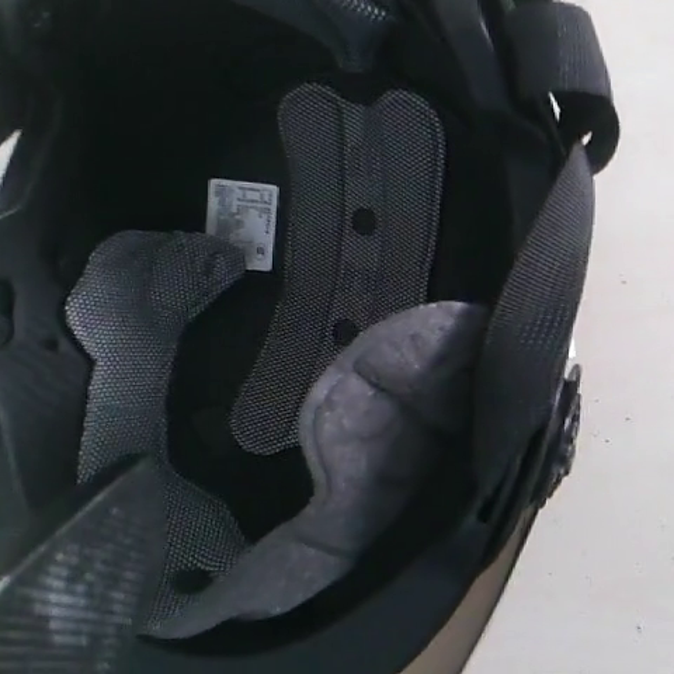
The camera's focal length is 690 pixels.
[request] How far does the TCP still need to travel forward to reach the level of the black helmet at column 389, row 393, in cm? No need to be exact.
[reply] approx. 5cm
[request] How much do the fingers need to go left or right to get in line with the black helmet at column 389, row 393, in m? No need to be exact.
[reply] left 0.01m
